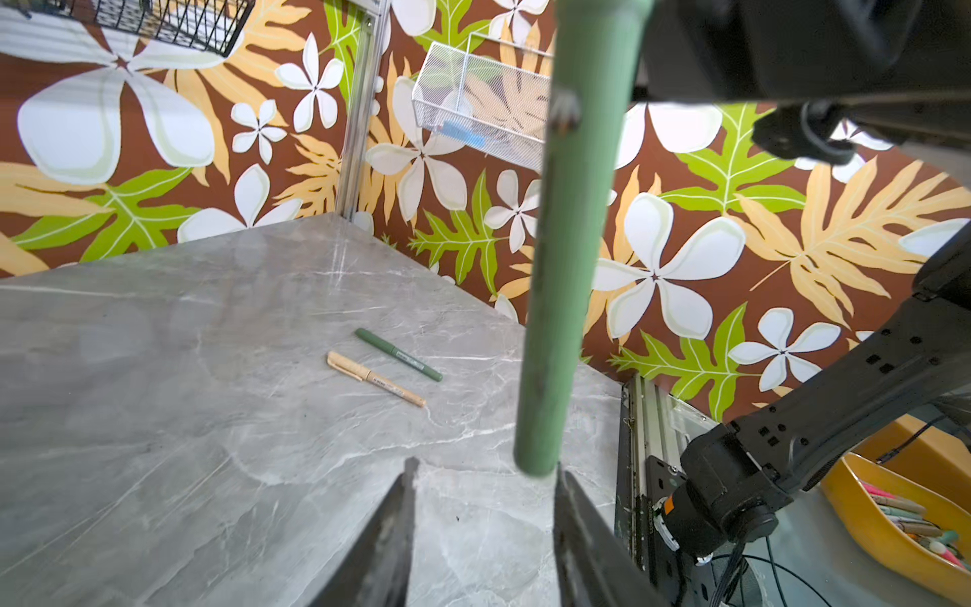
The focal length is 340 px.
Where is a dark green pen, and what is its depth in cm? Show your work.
Pixel: (362, 334)
Edges: (356, 330), (442, 378)
Span in the image = sqrt((442 - 356)**2 + (378 - 330)**2) = 98 px
Real span ~ 13.9 cm
Depth = focal length * real span / span in the image = 340 * 13.9 / 98 = 48.2 cm
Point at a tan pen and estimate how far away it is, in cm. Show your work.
Pixel: (342, 363)
Edges: (326, 356), (424, 403)
Span in the image = sqrt((424 - 326)**2 + (403 - 356)**2) = 109 px
Real span ~ 13.6 cm
Depth = focal length * real span / span in the image = 340 * 13.6 / 109 = 42.4 cm
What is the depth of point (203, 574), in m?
0.25
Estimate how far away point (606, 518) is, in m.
0.41
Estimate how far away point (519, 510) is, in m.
0.37
